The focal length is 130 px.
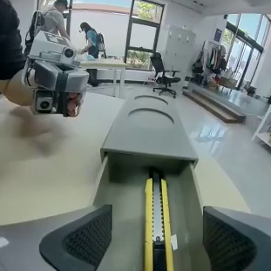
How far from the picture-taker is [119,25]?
332.0 centimetres

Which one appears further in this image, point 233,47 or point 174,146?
point 233,47

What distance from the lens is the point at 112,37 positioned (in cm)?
348.3

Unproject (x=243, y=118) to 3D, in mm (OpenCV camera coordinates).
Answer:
(2459, -442, 2424)

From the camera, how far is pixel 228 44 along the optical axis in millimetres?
3892

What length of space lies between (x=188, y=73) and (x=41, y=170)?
4984 mm

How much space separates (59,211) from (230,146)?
2147 millimetres

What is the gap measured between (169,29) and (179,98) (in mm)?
1952

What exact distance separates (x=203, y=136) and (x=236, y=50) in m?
5.33

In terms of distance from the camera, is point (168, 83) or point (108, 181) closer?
point (108, 181)

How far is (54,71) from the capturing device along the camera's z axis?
156 mm

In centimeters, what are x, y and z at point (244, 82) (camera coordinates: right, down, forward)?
(519.0, -272.0, 491.3)

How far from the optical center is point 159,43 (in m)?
3.63

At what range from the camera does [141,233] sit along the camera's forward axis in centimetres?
12.7

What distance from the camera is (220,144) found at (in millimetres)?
1684

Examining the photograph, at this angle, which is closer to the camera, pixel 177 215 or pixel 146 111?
pixel 177 215

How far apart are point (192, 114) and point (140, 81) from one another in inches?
91.30

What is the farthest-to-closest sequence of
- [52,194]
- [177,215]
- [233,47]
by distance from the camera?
1. [233,47]
2. [52,194]
3. [177,215]

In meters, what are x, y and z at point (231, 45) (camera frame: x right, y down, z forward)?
(3.725, -3.763, 3.944)

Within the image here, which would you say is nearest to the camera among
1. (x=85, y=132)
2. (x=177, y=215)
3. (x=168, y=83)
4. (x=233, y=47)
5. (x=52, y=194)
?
(x=177, y=215)

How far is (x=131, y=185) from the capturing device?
0.17 metres

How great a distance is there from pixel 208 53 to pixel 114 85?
3.39m

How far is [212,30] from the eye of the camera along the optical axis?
137.00 inches
